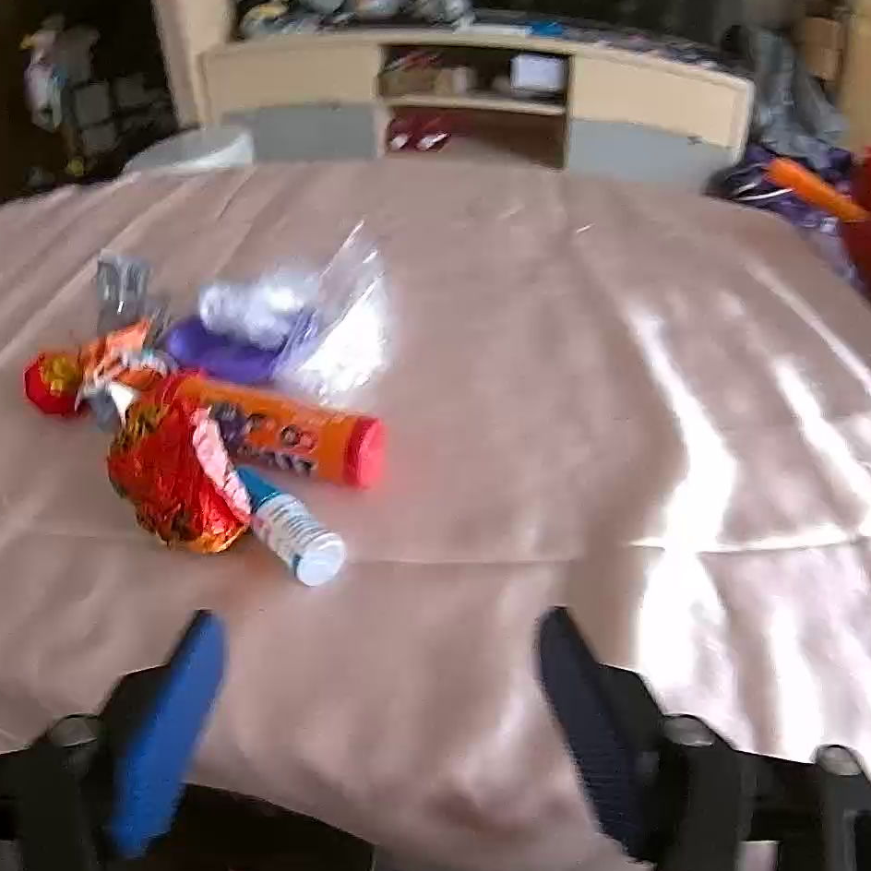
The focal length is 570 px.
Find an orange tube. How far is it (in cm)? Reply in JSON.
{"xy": [285, 435], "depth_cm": 20.8}
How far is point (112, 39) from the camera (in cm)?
138.5
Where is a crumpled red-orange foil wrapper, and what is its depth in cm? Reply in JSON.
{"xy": [174, 489], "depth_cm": 17.9}
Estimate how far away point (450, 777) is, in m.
0.146
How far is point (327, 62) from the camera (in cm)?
118.3
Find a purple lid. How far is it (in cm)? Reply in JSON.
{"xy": [229, 347], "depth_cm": 25.4}
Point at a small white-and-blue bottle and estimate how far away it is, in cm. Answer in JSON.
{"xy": [300, 531], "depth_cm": 18.4}
